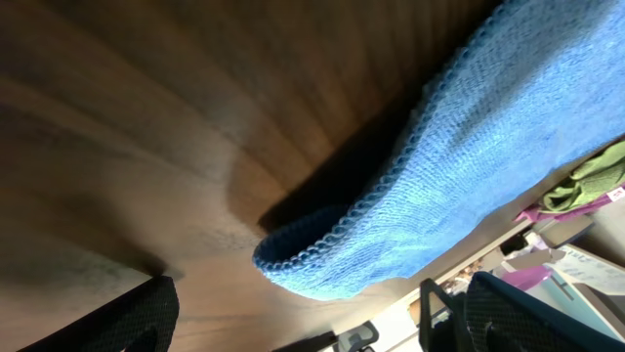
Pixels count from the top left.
Input: How much more forward travel do the fingers need to be level with the blue cloth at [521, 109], in m? Answer in a sentence.
Output: Looking down the gripper's axis, the fingertips are behind the blue cloth by 0.053 meters.
Input: to reach the blue cloth do the jaws go right?
Output: yes
